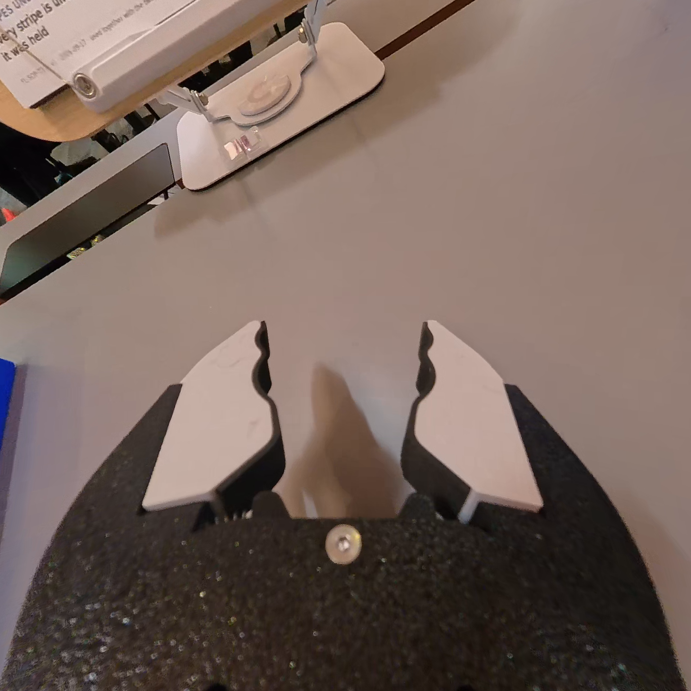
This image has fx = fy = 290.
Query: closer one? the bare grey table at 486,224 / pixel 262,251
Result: The bare grey table at 486,224
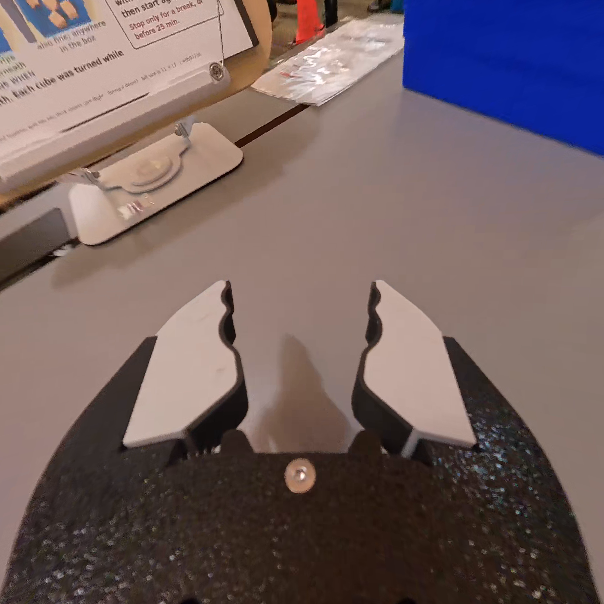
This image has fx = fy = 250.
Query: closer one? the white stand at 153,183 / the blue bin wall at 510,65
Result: The blue bin wall
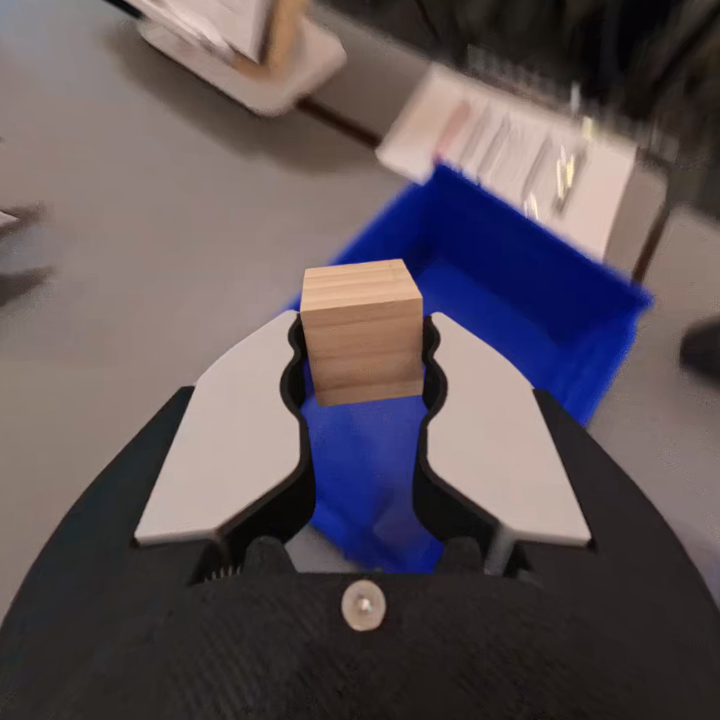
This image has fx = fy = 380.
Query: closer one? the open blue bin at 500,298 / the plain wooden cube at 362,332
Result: The plain wooden cube
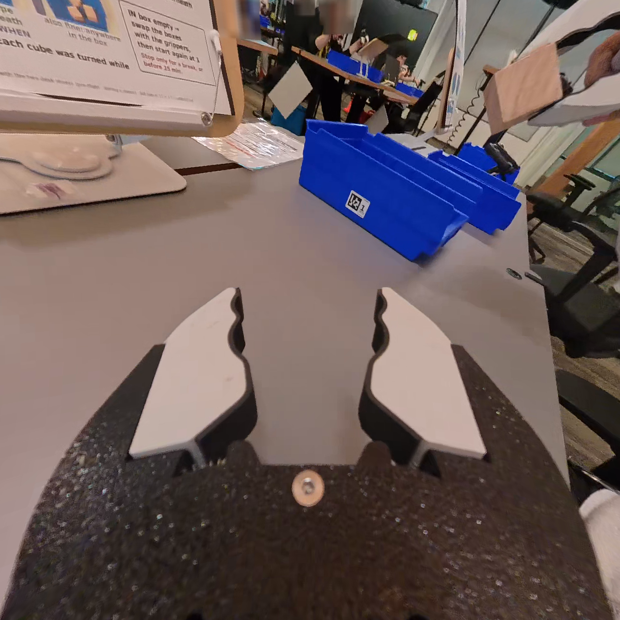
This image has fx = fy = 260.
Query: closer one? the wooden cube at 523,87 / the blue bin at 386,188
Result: The wooden cube
